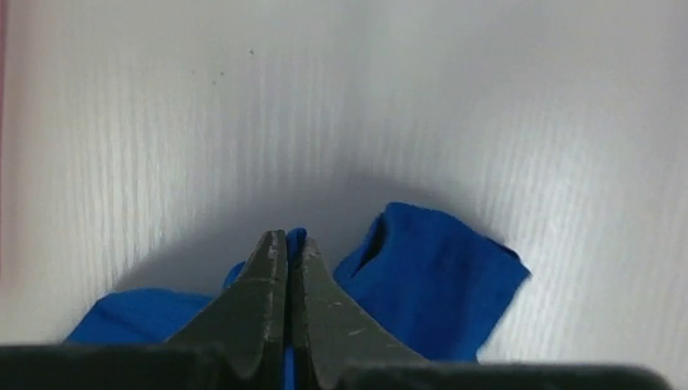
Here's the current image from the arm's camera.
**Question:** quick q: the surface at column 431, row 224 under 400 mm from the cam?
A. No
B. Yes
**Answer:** B

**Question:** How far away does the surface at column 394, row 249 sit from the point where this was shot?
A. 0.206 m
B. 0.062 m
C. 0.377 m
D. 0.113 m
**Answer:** A

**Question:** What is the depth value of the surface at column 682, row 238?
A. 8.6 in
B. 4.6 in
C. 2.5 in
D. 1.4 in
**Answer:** A

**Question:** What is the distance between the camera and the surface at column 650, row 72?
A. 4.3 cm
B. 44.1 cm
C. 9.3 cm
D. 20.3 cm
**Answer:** D

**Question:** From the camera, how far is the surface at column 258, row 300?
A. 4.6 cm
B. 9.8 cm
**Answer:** B

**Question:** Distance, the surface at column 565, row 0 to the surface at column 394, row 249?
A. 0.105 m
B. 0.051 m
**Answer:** A

